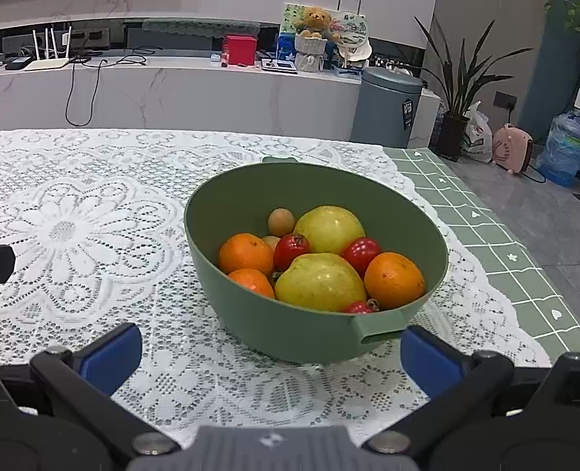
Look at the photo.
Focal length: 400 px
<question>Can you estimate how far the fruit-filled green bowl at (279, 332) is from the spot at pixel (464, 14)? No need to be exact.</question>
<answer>It comes to 212 cm.</answer>
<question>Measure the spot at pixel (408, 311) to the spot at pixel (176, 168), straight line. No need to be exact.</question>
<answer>The distance is about 38 cm.</answer>
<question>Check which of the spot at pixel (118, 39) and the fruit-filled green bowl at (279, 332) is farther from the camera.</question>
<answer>Probably the spot at pixel (118, 39).</answer>
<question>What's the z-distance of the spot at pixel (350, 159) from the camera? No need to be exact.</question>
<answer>Roughly 61 cm from the viewpoint.</answer>
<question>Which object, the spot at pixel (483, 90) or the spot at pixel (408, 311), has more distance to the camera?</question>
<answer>The spot at pixel (483, 90).</answer>
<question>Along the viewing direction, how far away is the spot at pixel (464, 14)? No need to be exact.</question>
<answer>172 cm, roughly.</answer>
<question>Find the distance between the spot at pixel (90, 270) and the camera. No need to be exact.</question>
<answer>33 cm, roughly.</answer>
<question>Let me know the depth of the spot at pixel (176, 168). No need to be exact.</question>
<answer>Roughly 51 cm from the viewpoint.</answer>
